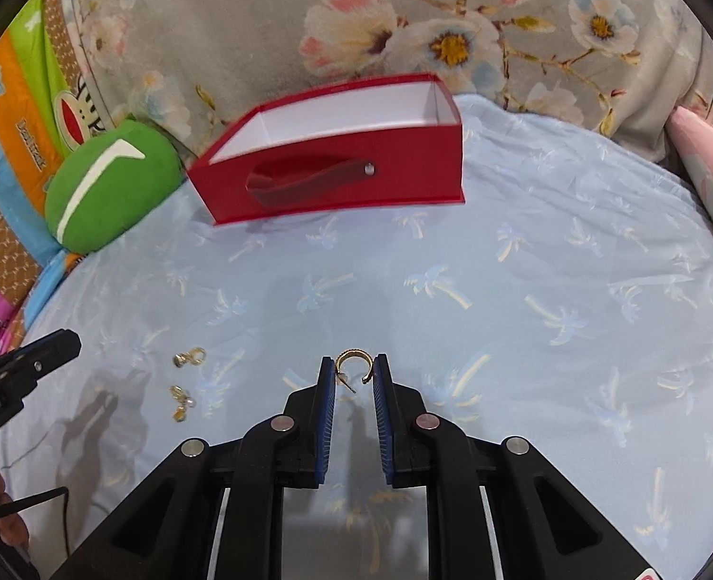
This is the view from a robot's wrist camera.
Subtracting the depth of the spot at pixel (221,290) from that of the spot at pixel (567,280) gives -6.3 centimetres.
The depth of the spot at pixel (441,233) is 26.7 centimetres.
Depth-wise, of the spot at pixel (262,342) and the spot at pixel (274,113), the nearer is the spot at pixel (262,342).
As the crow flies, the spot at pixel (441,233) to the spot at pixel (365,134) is 12.0 centimetres.
